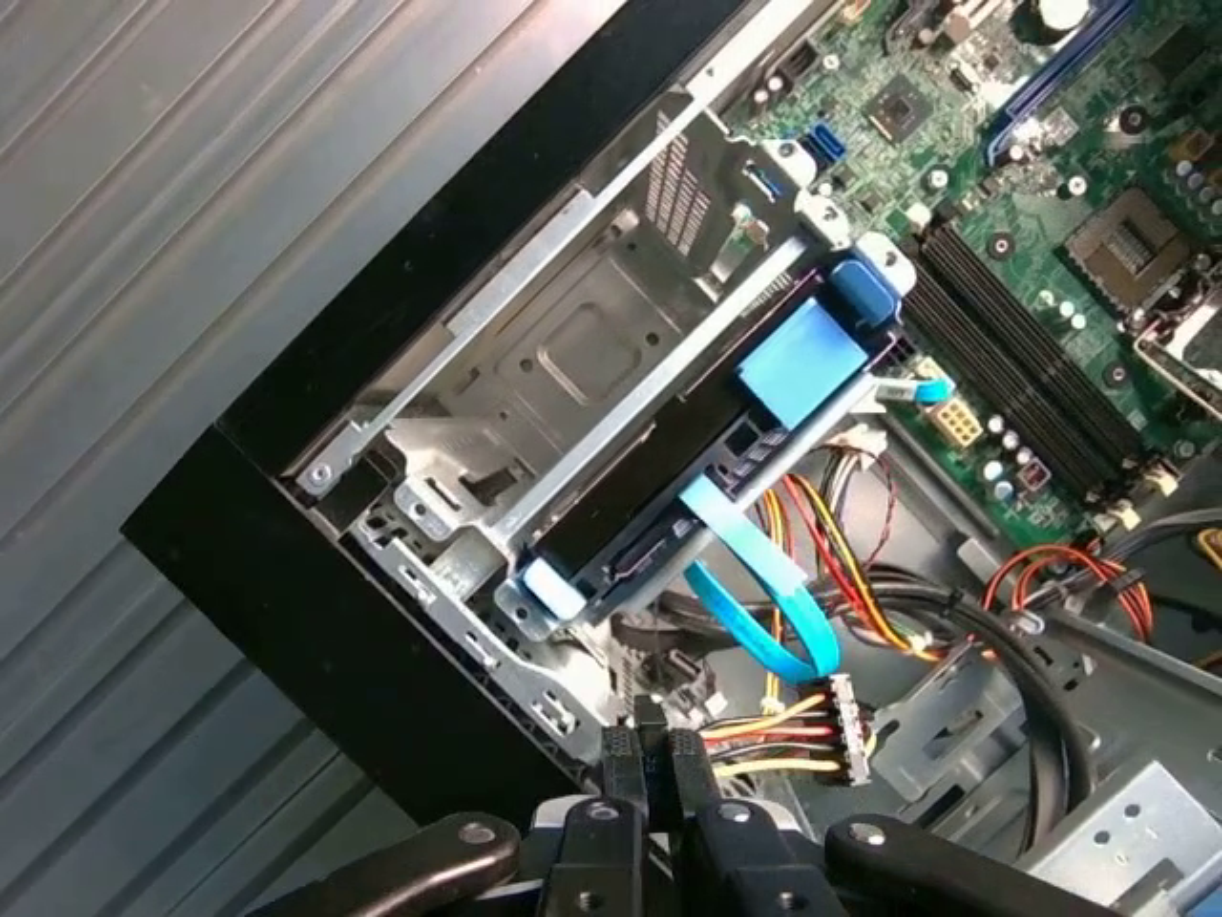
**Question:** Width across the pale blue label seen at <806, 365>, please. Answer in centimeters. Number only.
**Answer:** 2.7

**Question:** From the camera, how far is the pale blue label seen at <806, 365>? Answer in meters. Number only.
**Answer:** 0.186

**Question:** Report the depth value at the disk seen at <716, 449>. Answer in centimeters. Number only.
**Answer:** 19.2

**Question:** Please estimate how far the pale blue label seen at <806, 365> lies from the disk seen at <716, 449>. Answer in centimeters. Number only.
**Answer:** 3.0

